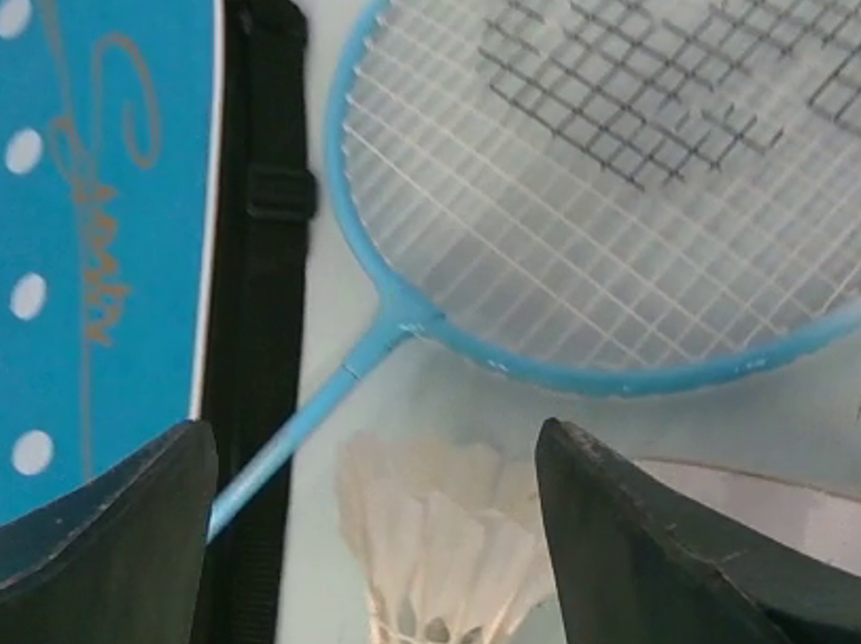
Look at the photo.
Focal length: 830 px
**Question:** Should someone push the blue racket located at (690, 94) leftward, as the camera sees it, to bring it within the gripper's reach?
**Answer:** Yes

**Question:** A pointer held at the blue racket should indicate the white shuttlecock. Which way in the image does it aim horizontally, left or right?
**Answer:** Left

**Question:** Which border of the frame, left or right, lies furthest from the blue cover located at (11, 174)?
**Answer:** Right

